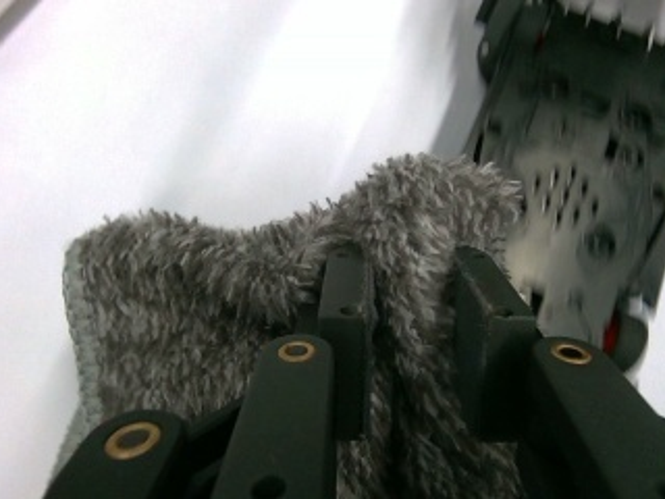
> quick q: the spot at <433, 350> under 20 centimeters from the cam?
Yes
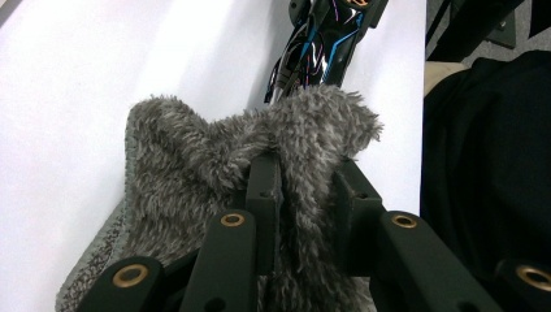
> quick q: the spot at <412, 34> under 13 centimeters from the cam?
No
